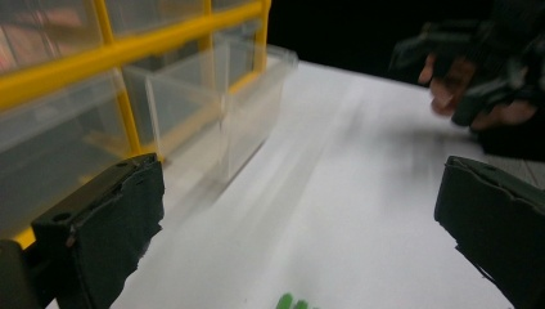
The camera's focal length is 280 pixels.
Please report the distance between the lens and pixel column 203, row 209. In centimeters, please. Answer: about 24.2 centimeters
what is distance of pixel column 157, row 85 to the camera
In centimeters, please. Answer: about 20.1 centimeters
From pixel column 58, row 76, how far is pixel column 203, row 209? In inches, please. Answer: about 5.5 inches
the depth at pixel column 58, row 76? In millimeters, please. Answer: about 163 millimeters
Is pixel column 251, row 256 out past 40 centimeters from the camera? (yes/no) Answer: no
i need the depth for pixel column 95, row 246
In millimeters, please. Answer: about 60 millimeters
